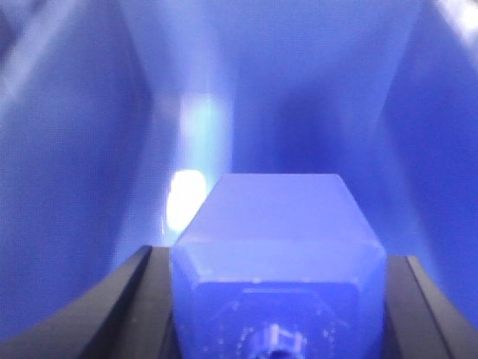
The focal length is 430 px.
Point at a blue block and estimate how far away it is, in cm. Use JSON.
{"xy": [278, 262], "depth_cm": 8.1}
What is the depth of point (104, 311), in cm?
7.9
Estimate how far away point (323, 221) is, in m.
0.094
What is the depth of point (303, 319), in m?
0.080
